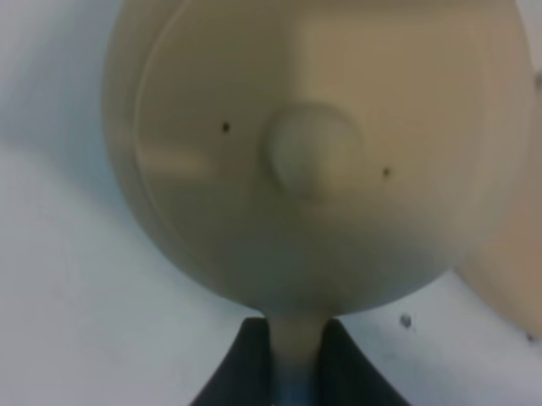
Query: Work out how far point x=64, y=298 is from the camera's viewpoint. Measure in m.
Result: 0.305
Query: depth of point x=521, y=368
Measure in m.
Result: 0.242
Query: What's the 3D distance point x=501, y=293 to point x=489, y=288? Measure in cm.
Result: 0.5
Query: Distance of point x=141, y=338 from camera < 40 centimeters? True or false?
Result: True.
